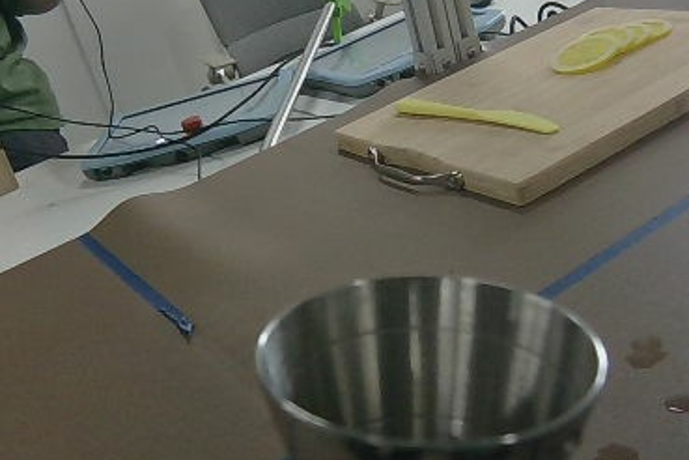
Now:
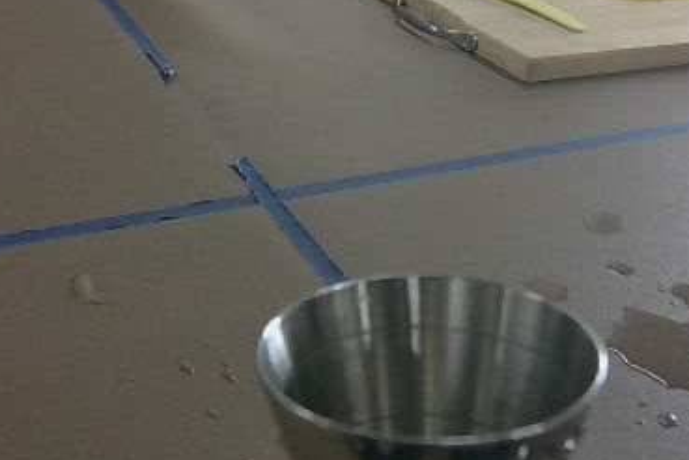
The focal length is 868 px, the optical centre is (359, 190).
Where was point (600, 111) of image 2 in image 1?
[602, 214]
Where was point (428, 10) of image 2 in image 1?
[405, 159]
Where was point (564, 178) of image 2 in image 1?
[593, 310]
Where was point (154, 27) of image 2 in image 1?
[159, 274]
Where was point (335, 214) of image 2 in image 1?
hidden
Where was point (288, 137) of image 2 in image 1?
hidden
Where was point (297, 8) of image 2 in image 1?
[285, 200]
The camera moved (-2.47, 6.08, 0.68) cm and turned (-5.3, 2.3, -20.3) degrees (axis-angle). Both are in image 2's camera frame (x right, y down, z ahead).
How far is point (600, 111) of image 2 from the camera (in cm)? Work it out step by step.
Match in image 1: (602, 214)
Lens distortion: small
Without the rotation = (602, 214) rotated by (5.3, -2.3, 20.3) degrees = (556, 211)
Shift in y = 211 - 111 = 100 px
Pixels from centre = 211 - 190 = 21 px
Depth = (focal length · move down - pixels from centre · move ahead) / shift = (868 · 6.08 - 21 · 0.68) / 100 = (5277.44 - 14.28) / 100 = 5263.16 / 100 = 52.6 cm
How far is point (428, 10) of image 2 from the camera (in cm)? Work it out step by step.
Match in image 1: (405, 159)
Lens distortion: small
Without the rotation = (405, 159) rotated by (5.3, -2.3, 20.3) degrees = (393, 92)
Shift in y = 92 - 10 = 82 px
Pixels from centre = 92 - 190 = -98 px
Depth = (focal length · move down - pixels from centre · move ahead) / shift = (868 · 6.08 - (-98) · 0.68) / 82 = (5277.44 - (-66.64)) / 82 = 5344.08 / 82 = 65.2 cm
